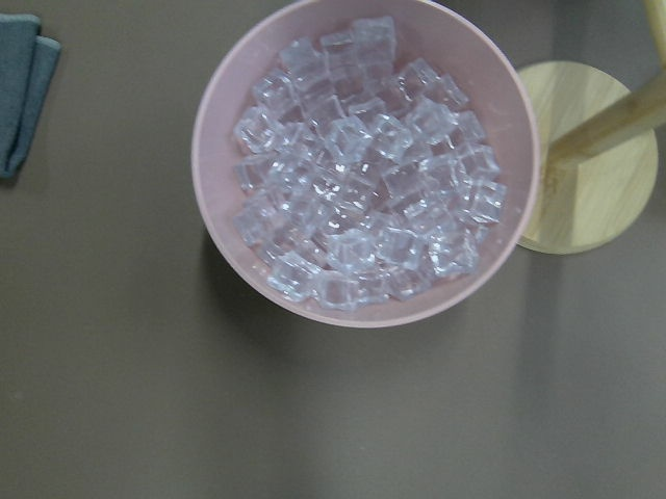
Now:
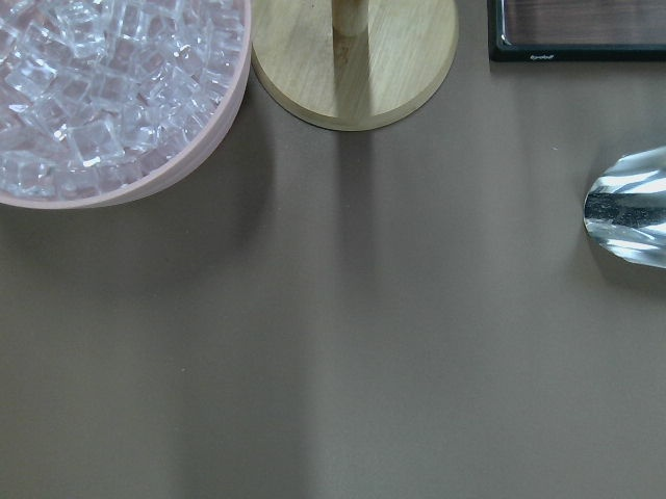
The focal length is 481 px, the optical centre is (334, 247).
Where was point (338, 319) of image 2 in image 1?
[509, 423]
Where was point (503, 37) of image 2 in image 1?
out of view
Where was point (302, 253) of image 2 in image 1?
[485, 357]
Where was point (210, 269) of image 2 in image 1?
[400, 359]
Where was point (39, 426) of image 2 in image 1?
[224, 478]
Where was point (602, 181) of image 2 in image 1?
out of view
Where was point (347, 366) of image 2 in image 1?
[510, 467]
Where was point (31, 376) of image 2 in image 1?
[223, 430]
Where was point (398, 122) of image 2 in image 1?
[587, 251]
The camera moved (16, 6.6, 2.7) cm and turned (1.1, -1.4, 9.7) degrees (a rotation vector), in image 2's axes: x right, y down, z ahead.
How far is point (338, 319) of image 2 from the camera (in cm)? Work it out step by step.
In image 1: (509, 423)
Lens distortion: small
With the camera's turn undone = (509, 423) rotated by (-1.1, 1.4, -9.7) degrees = (552, 402)
Disparity in x = 552 - 338 = 214 px
Pixels from centre = 552 - 334 = 218 px
Depth = (focal length × move right - pixels from centre × move ahead) / disparity = (481 × 16 - 218 × 2.7) / 214 = (7696 - 588.6) / 214 = 7107.4 / 214 = 33.2 cm
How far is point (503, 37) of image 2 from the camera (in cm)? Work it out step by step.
In image 1: out of view, so can't triangulate
Estimated depth ≈ 33.9 cm
